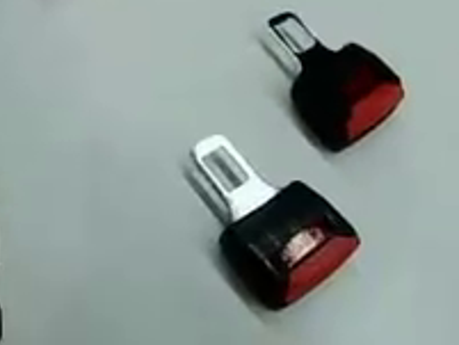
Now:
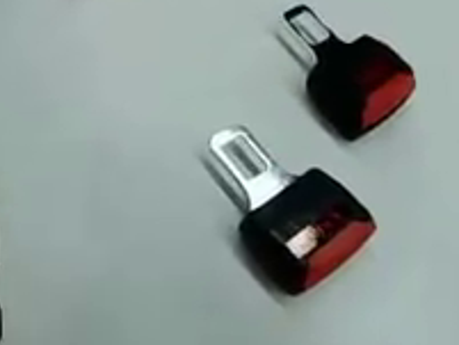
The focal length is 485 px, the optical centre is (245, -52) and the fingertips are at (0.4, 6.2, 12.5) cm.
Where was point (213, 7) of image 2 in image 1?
[197, 13]
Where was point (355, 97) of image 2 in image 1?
[340, 107]
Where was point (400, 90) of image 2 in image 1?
[387, 100]
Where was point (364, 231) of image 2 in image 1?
[347, 246]
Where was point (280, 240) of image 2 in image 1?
[259, 253]
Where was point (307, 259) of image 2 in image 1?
[289, 273]
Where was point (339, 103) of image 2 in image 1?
[323, 114]
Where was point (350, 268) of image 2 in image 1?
[333, 283]
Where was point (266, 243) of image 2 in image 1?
[246, 257]
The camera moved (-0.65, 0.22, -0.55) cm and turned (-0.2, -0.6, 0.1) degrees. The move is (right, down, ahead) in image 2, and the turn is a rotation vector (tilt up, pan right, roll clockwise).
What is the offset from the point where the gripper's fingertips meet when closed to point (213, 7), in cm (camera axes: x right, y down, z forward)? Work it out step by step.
In image 1: (197, 13)
Lens distortion: small
Without the rotation = (197, 13) rotated by (0.2, 0.6, -0.1) degrees = (202, 11)
Disparity in x = 202 − 213 = -11 px
Pixels from centre = 202 − 245 = -43 px
Depth = (focal length × move right − pixels from centre × move ahead) / disparity = (485 × (-0.65) − (-43) × (-0.55)) / (-11) = (-315.25 − 23.65) / (-11) = -338.9 / (-11) = 30.8 cm
Right of the camera = (x − centre x) × depth / focal length = (213 − 245) × 30.8 / 485 = -2.0 cm
Down from the camera = (y − centre y) × depth / focal length = (7 − (-52)) × 30.8 / 485 = 3.7 cm
Offset = (right, down, depth) − fingertips = (-2.0, 3.7, 30.8) − (0.4, 6.2, 12.5) = (-2.4, -2.5, 18.3) cm
Between the fingers? no
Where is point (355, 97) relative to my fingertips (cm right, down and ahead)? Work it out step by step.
In image 1: (340, 107)
Lens distortion: large, but it mostly cancels out here
Without the rotation = (340, 107) rotated by (0.2, 0.6, -0.1) degrees = (345, 105)
Disparity in x = 345 − 355 = -10 px
Pixels from centre = 345 − 245 = 100 px
Depth = (focal length × move right − pixels from centre × move ahead) / disparity = (485 × (-0.65) − 100 × (-0.55)) / (-10) = (-315.25 − (-55)) / (-10) = -260.25 / (-10) = 26.0 cm
Right of the camera ≈ 6.2 cm
Down from the camera ≈ 8.4 cm
Offset = (right, down, depth) − fingertips = (6.2, 8.4, 26.0) − (0.4, 6.2, 12.5) = (5.8, 2.2, 13.5) cm
Between the fingers? no
